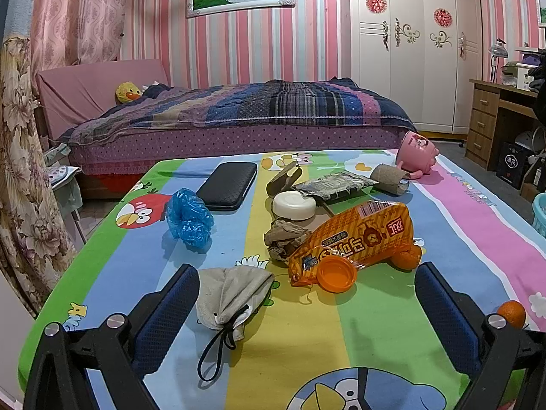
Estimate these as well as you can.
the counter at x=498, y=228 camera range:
12.6 inches
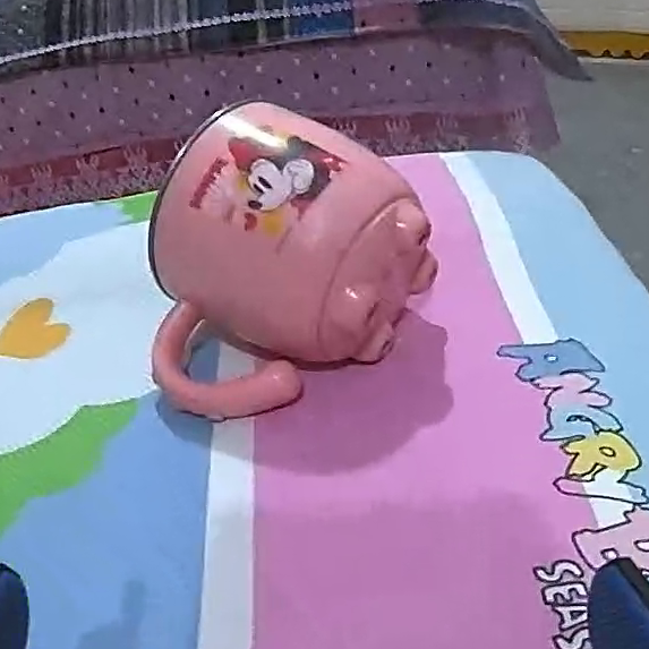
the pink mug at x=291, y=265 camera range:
7.8 inches
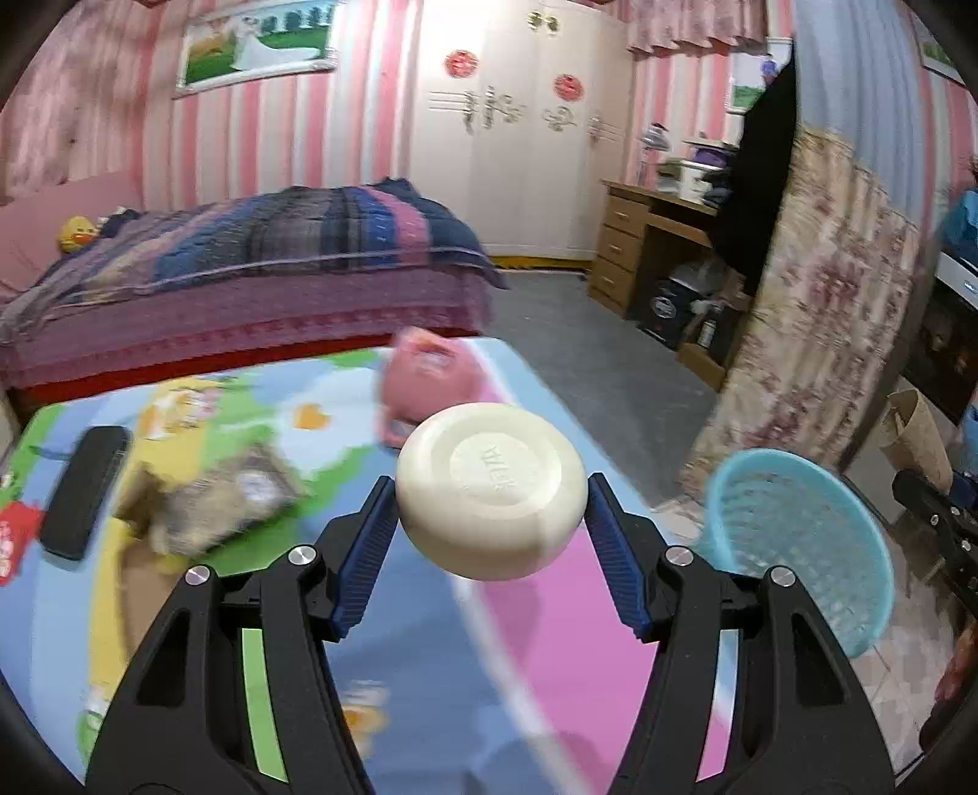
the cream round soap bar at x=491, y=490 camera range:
3.9 inches
